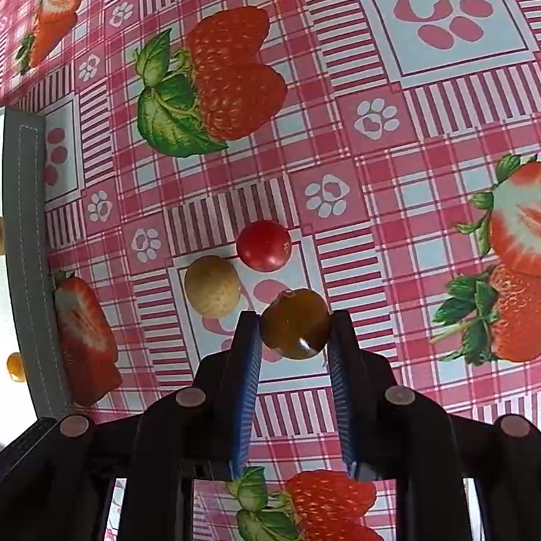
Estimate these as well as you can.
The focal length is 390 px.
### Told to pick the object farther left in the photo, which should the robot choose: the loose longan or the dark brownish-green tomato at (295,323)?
the loose longan

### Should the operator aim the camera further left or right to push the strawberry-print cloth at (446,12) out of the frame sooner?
left

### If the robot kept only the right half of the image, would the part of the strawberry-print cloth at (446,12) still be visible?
yes

